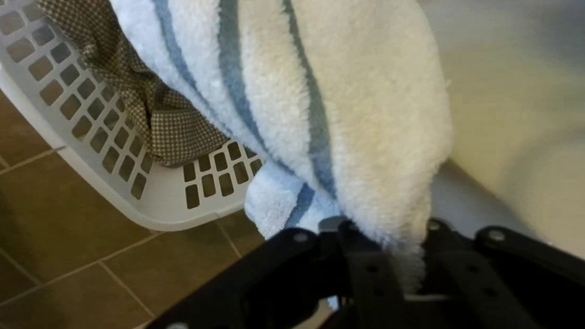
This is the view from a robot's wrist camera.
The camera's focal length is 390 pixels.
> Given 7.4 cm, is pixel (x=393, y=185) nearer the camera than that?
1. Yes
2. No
2
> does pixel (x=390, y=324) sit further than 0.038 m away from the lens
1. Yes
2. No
1
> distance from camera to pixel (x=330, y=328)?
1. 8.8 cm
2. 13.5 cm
1
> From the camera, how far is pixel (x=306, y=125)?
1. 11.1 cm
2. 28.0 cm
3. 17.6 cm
1
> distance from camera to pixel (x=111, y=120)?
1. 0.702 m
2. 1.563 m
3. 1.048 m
1
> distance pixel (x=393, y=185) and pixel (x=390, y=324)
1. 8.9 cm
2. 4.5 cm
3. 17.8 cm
2
